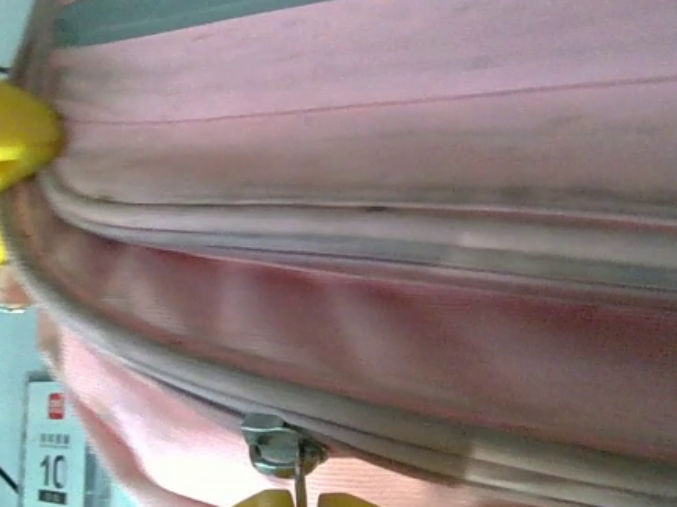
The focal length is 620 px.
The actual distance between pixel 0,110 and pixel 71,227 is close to three centimetres.
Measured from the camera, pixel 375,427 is nine centimetres away.
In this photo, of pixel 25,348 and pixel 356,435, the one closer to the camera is pixel 356,435.
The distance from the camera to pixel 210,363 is ten centimetres.
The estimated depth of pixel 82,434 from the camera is twenty-six centimetres.
